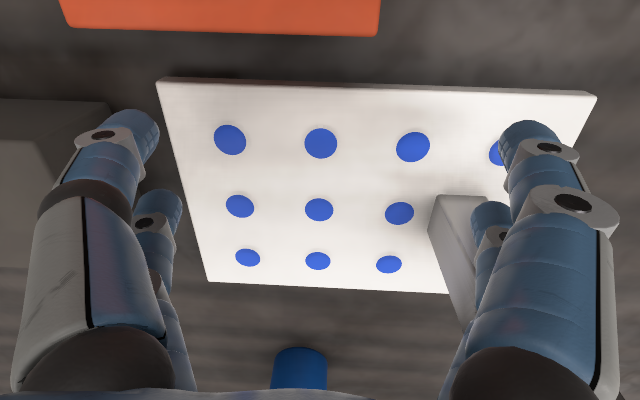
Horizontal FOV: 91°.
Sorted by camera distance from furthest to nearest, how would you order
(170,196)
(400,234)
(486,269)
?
(400,234) → (170,196) → (486,269)

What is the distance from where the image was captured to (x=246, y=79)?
0.17 m

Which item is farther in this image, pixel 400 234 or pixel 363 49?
pixel 400 234

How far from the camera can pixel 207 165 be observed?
0.19m

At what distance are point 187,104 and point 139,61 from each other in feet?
0.11

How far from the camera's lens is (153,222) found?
124 mm

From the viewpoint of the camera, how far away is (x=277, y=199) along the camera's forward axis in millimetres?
197

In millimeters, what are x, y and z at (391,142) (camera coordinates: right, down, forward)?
(39, -31, 172)

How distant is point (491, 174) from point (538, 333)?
0.506 ft

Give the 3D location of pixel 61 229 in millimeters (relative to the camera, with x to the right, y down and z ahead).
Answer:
(-50, 6, 62)

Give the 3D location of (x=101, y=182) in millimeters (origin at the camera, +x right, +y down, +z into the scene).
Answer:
(-55, -4, 79)

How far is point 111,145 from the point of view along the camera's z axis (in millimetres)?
96

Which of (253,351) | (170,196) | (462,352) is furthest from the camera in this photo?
(253,351)

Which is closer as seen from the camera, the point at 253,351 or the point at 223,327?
the point at 223,327

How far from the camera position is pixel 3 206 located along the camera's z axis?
0.15m

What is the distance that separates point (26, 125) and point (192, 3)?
10.7 centimetres

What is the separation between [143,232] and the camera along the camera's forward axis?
118 mm

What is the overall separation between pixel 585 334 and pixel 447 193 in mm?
150

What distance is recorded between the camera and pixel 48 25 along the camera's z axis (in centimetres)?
15.8

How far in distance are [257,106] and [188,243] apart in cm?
12.9

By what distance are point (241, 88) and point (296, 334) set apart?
23.1 centimetres

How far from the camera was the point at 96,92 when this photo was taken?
176mm

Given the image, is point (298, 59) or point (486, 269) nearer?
point (486, 269)
